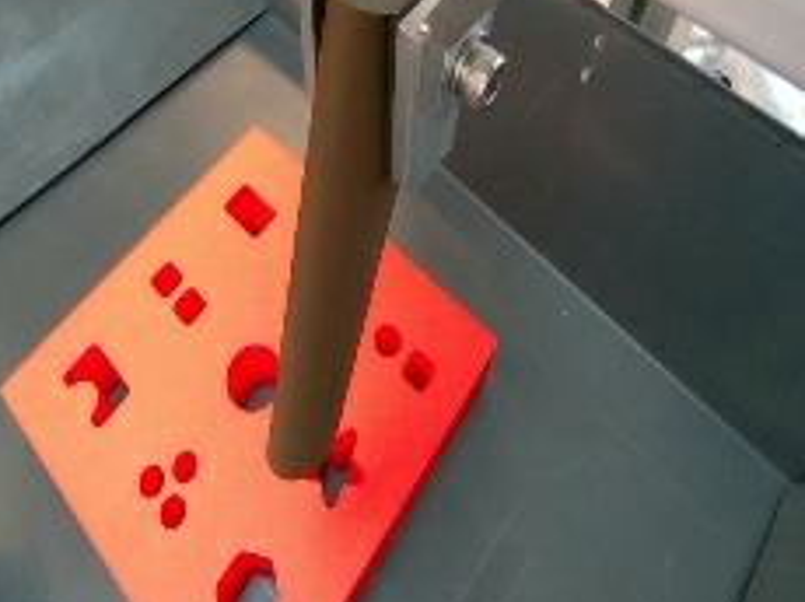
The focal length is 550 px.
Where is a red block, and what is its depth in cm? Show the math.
Position in the image: (148, 418)
Opposite edges: (98, 283), (384, 551)
Span in the image = sqrt((384 - 98)**2 + (551 - 283)**2) = 392 px
Actual span ~ 23.3 cm
Depth = focal length * actual span / span in the image = 550 * 23.3 / 392 = 32.7 cm
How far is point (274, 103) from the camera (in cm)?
52.4
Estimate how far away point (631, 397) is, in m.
0.389
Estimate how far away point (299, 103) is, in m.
0.524
